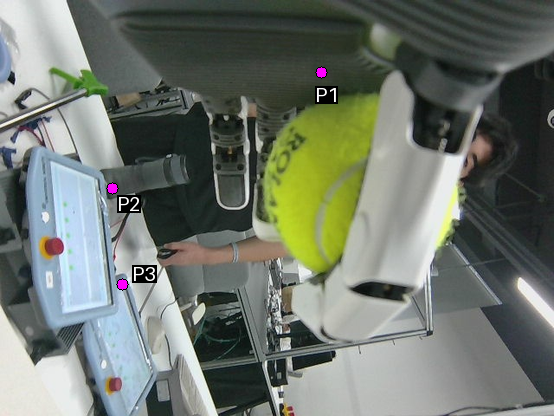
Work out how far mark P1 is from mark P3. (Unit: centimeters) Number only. 86.9
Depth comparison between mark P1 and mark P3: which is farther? mark P3
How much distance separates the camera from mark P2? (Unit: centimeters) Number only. 91.2
